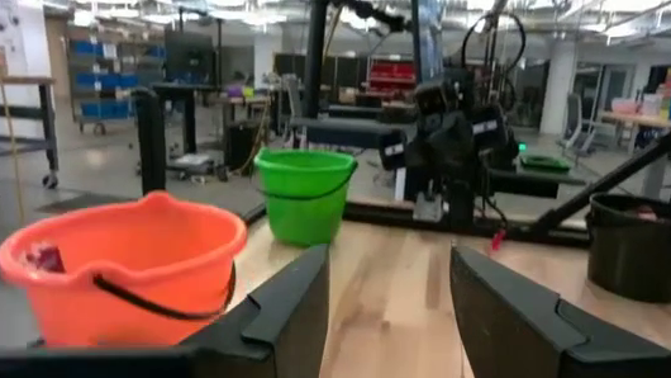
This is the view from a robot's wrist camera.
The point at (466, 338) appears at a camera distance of 9 centimeters.
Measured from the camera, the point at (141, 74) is 567 centimeters away.
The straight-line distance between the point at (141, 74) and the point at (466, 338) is 638 centimeters.
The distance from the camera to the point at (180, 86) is 467 centimeters.
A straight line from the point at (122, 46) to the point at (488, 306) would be 675 centimeters long.
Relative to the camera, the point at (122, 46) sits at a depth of 580 centimeters.
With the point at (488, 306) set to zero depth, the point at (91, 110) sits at 565 centimeters.
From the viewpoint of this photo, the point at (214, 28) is 597 centimeters away.
